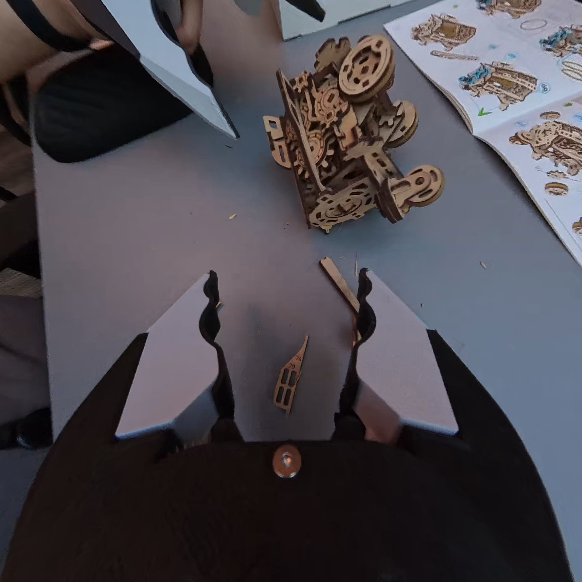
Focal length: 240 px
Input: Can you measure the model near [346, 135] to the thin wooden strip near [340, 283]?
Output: about 8.5 cm
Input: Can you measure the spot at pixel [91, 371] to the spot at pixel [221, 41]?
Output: about 34.8 cm
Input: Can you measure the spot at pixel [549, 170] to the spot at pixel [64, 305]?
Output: about 37.0 cm
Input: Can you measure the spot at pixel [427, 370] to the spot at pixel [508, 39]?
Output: about 30.6 cm
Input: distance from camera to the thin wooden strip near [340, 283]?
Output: about 16.5 cm
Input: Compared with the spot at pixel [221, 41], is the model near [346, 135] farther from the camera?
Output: no
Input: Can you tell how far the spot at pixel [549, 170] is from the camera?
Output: about 16.7 cm
